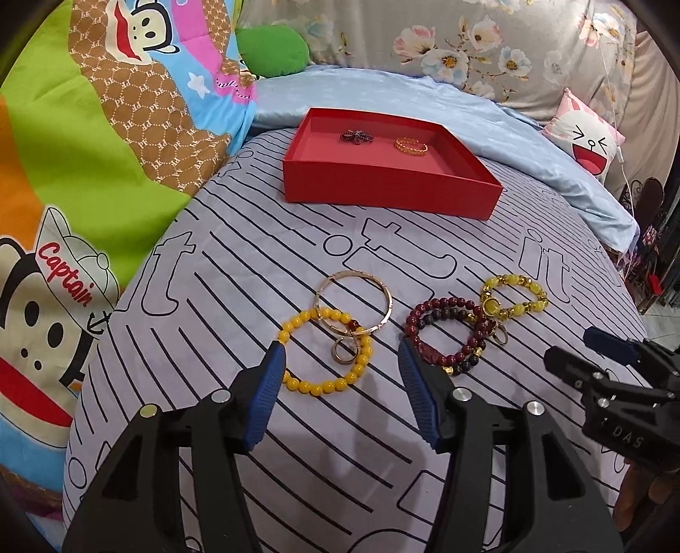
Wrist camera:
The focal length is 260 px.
**Question:** What's the distance to pixel (335, 460) from the camera position? Answer in mm. Answer in JSON.
**Answer:** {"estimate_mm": 120}

**Question:** 80 millimeters: is pixel (306, 418) farther than that from the camera? Answer in JSON.
**Answer:** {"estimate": true}

**Question:** Work out how far pixel (314, 81) is from the camera's viewpoint. Answer in mm. Answer in JSON.
**Answer:** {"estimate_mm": 666}

**Question:** farther from camera: pixel (279, 483) than pixel (522, 251)? Answer in JSON.
**Answer:** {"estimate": false}

**Question:** What's the z-distance of pixel (315, 215) from the camera? Answer in mm. Answer in JSON.
**Answer:** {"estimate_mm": 257}

**Question:** How far into the scene is pixel (322, 236), counting from the camera? Answer in mm. Answer in JSON.
**Answer:** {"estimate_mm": 235}

